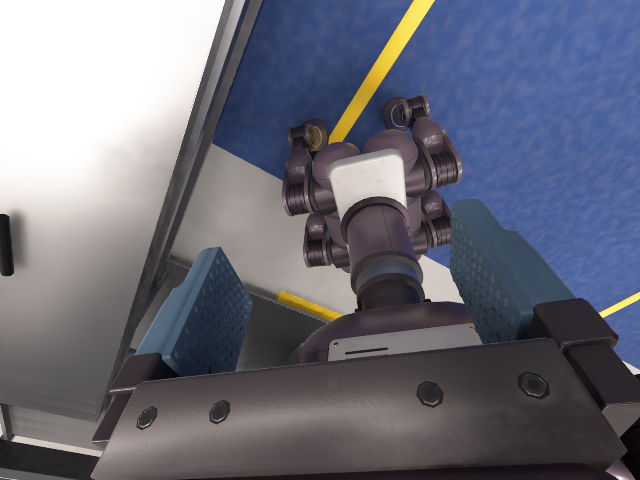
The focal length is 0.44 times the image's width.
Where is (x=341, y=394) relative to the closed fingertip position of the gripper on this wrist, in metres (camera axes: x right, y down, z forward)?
(-0.004, 0.023, -0.071)

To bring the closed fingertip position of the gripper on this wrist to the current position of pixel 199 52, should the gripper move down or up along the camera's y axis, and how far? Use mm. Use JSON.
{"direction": "up", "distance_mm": 245}

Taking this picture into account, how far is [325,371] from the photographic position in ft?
0.21

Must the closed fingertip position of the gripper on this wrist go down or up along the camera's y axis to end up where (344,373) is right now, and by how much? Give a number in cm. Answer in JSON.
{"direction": "down", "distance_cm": 2.0}

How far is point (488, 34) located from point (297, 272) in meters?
1.40

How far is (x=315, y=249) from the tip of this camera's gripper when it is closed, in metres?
0.87

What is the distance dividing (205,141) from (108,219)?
59.5 cm

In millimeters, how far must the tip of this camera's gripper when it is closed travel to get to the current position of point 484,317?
60

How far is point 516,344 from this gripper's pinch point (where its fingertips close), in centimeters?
8.0

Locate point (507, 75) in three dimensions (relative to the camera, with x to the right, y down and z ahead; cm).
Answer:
(70.8, -62.1, 111.7)

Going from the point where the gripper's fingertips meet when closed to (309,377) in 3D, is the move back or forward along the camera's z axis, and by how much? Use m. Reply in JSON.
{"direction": "back", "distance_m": 0.067}

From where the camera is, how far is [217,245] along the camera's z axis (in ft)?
5.54

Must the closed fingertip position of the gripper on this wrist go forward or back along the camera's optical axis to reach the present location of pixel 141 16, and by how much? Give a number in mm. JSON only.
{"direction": "forward", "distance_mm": 221}

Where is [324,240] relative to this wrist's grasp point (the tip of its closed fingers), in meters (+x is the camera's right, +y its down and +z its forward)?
(0.007, -0.007, 0.872)

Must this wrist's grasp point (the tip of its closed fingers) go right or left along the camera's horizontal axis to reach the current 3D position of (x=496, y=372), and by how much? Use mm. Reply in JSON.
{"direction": "right", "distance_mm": 25}

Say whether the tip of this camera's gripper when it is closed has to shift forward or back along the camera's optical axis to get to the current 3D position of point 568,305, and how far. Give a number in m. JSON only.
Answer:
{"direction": "back", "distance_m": 0.063}

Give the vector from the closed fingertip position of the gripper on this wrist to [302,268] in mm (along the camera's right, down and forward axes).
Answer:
(-113, 164, 1654)

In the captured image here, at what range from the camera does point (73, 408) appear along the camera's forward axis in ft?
3.52

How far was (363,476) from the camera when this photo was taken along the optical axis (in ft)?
0.16

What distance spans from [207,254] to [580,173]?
177.5 cm
